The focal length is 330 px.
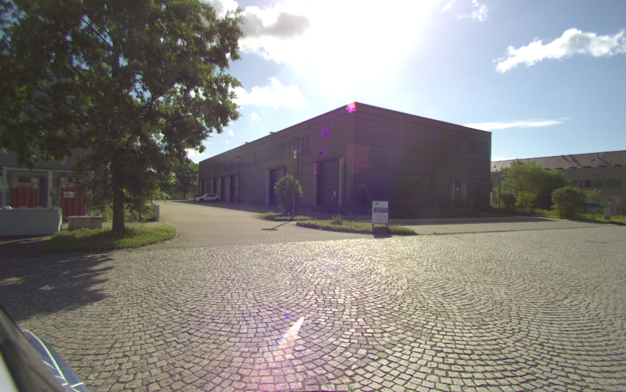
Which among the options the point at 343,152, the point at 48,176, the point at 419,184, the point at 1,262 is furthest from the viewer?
the point at 343,152

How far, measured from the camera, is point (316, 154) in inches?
1445

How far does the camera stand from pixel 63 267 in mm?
6598

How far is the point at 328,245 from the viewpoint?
10681 millimetres

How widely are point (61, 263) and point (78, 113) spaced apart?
486 centimetres

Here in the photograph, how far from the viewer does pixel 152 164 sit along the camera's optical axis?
10813 millimetres

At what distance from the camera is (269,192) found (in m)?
47.5

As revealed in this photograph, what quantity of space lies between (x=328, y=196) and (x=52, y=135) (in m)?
26.3

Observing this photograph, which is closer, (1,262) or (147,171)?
(1,262)

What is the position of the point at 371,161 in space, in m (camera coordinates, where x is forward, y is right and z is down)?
(32.08, 6.26, -3.23)

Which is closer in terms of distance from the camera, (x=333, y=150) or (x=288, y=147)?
(x=333, y=150)

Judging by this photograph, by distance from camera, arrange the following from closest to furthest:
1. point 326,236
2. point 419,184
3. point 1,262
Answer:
point 1,262 → point 326,236 → point 419,184

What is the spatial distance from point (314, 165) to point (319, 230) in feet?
72.3

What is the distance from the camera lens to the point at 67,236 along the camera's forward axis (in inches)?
381

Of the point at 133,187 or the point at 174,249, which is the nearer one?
the point at 174,249

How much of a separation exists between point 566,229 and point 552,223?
475 cm

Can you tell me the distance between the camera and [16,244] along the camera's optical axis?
8858 millimetres

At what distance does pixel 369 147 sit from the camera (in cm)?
3201

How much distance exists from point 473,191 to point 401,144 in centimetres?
1329

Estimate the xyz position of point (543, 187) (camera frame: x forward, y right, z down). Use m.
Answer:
(46.29, 33.48, -1.04)

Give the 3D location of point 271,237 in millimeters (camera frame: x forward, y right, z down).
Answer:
(11851, -1348, 1523)

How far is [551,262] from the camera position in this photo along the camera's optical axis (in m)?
8.64

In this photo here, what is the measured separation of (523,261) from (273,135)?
41.1m
